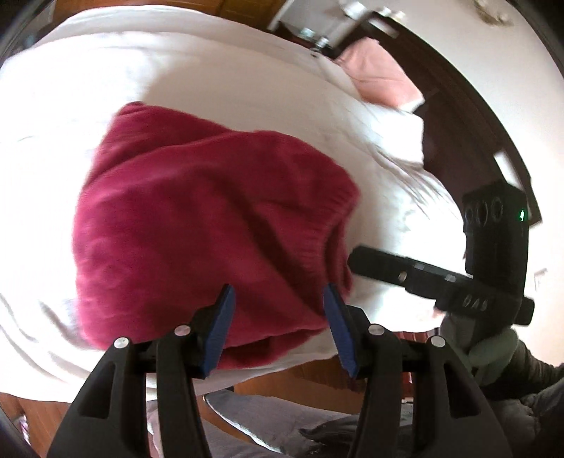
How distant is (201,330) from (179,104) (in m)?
0.362

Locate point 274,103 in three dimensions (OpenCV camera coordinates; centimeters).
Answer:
(-1.0, -28.8, 41.8)

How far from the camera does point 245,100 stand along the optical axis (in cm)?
37.4

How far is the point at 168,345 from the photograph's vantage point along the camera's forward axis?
0.211ft

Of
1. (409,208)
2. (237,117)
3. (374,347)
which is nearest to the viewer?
(374,347)

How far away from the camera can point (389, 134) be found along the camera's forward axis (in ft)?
2.071

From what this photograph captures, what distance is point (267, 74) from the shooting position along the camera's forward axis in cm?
43.8

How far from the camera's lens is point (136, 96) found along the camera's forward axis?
0.819 ft

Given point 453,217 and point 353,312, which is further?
point 453,217

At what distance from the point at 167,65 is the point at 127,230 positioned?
1.290 ft

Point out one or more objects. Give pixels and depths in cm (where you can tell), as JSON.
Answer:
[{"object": "pants", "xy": [197, 225]}, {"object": "bed", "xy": [212, 70], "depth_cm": 34.9}, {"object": "dark headboard", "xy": [469, 116]}, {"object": "pink pillow", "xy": [381, 74], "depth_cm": 82.7}]

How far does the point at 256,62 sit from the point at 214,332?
0.602m

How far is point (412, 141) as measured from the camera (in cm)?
62.9

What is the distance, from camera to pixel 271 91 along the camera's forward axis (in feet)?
1.394

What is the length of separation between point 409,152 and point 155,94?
781 millimetres

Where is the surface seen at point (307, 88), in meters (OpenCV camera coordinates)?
(0.078, -0.404, 0.505)

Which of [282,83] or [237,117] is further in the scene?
[282,83]

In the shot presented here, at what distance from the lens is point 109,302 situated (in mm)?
113
